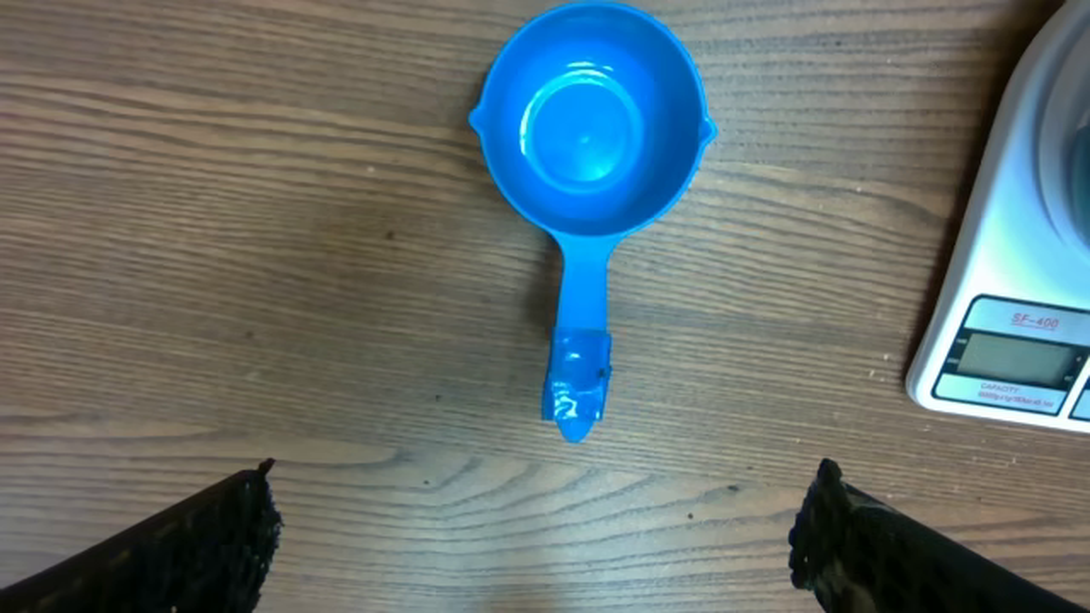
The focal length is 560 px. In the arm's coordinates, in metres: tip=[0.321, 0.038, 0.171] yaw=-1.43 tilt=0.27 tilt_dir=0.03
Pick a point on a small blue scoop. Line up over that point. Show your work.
Small blue scoop: at (591, 125)
Spot straight below the gripper: (534, 308)
Gap right in the picture ≈ 0.025 m
Gap up in the picture ≈ 0.085 m
Picture right, in the arm's axes = (cos(yaw), sin(yaw)) = (cos(-1.43), sin(-1.43)) = (0.140, -0.990)
Picture up, in the arm's axes = (-sin(yaw), cos(yaw)) = (0.990, 0.140)
Move = gap right × picture right + gap up × picture up = 0.025 × (0.140, -0.990) + 0.085 × (0.990, 0.140) = (0.088, -0.013) m
Goal = tip + move = (0.321, 0.038) + (0.088, -0.013) = (0.409, 0.025) m
Length of the move = √(0.088² + (-0.013)²) = 0.089 m
Lined up already (within 0.02 m)? 0.089 ≥ 0.02, so no
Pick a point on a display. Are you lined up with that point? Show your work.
Display: at (1005, 358)
Spot straight below the gripper: (534, 308)
Gap right in the picture ≈ 0.228 m
Gap up in the picture ≈ -0.020 m
Picture right, in the arm's axes = (cos(yaw), sin(yaw)) = (cos(-1.43), sin(-1.43)) = (0.140, -0.990)
Picture up, in the arm's axes = (-sin(yaw), cos(yaw)) = (0.990, 0.140)
Move = gap right × picture right + gap up × picture up = 0.228 × (0.140, -0.990) + (-0.020) × (0.990, 0.140) = (0.012, -0.229) m
Goal = tip + move = (0.321, 0.038) + (0.012, -0.229) = (0.333, -0.191) m
Length of the move = √(0.012² + (-0.229)²) = 0.229 m
Lined up (within 0.02 m)? 0.229 ≥ 0.02, so no
